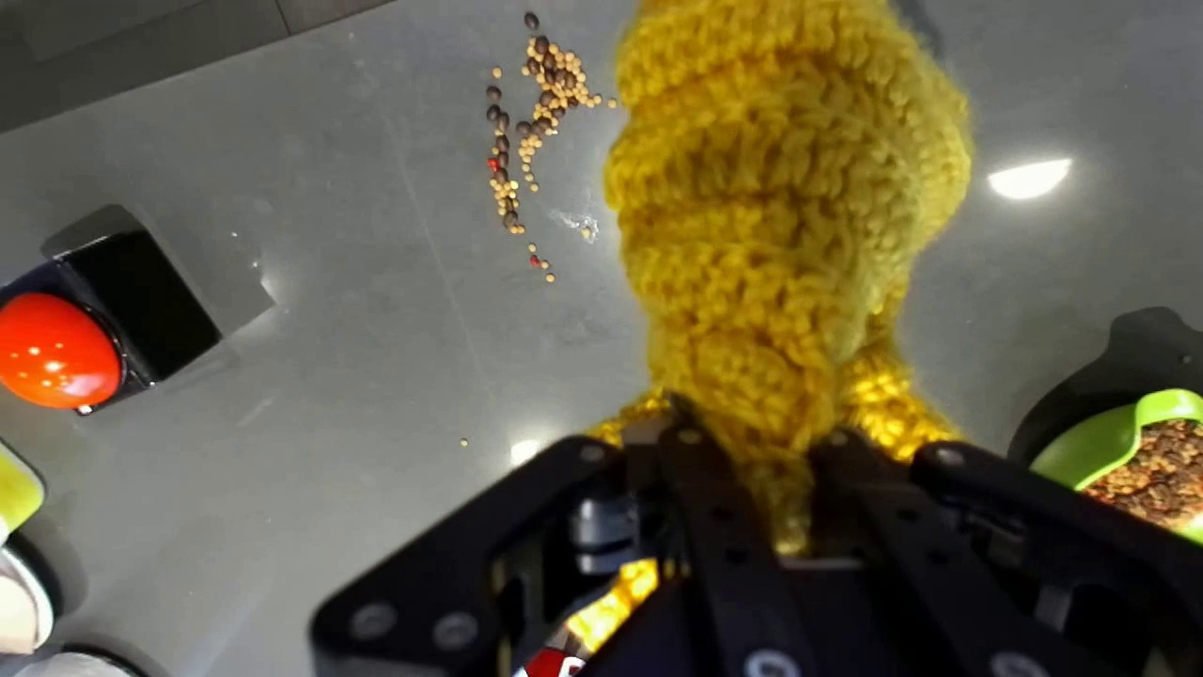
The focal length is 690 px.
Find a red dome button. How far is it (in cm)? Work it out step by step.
Position in the image: (56, 349)
Opposite edges: (61, 298), (61, 408)
Size in pixels = 408 - 298 = 110 px
Actual size: about 7.7 cm
Distance from the camera = focal length * actual size / size in pixels = 690 * 7.7 / 110 = 48.3 cm
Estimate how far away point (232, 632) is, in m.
0.74
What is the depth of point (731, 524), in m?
0.10
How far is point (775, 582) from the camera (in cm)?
8.1
